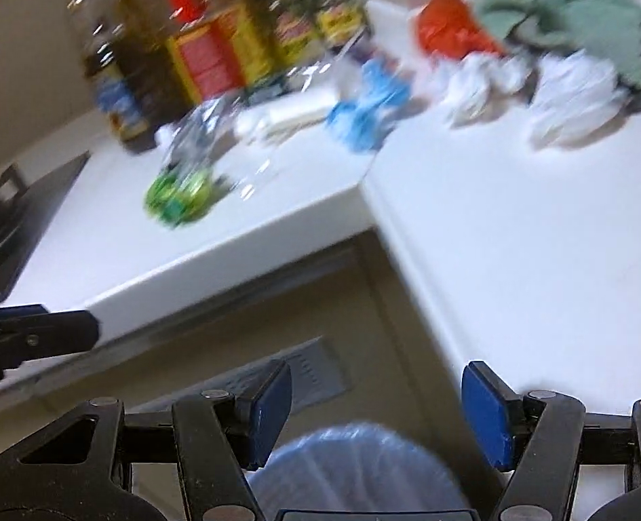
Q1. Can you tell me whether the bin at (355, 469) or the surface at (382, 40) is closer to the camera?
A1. the bin at (355, 469)

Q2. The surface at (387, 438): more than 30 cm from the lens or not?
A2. yep

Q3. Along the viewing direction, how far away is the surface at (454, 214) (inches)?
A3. 11.3 in

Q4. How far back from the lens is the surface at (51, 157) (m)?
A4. 0.851 m

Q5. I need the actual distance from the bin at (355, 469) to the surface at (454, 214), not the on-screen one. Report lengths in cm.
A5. 33.1 cm

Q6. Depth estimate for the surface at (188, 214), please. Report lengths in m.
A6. 0.415 m

